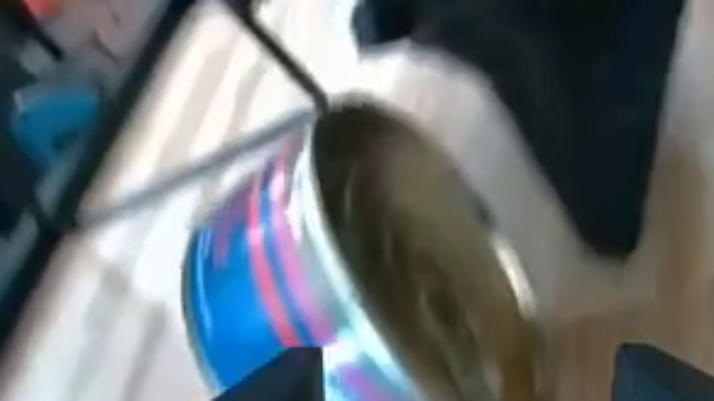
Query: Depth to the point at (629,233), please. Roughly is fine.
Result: 20 centimetres
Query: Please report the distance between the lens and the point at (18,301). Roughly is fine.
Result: 44 centimetres
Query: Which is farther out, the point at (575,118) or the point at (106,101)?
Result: the point at (106,101)
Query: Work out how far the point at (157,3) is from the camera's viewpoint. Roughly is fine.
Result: 64 centimetres
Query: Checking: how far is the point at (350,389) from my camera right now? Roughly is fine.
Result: 15 centimetres
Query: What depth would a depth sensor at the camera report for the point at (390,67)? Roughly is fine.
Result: 36 centimetres
